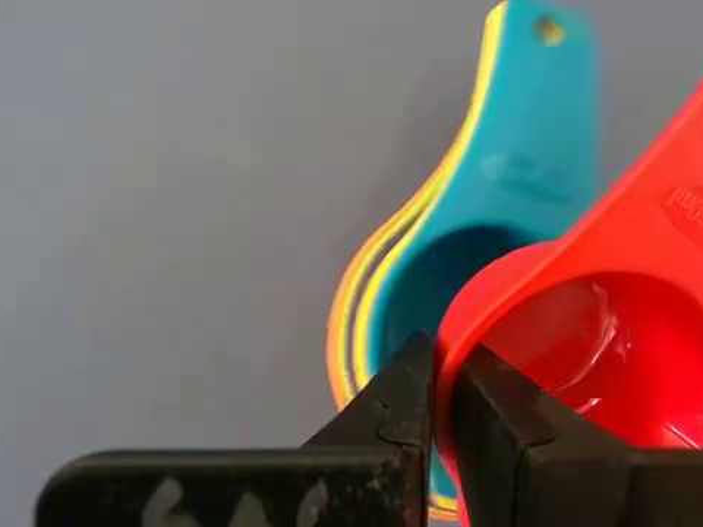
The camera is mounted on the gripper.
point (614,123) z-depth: 17.3cm
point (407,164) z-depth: 16.7cm
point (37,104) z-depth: 15.8cm
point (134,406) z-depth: 15.8cm
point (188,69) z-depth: 16.1cm
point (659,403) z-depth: 9.6cm
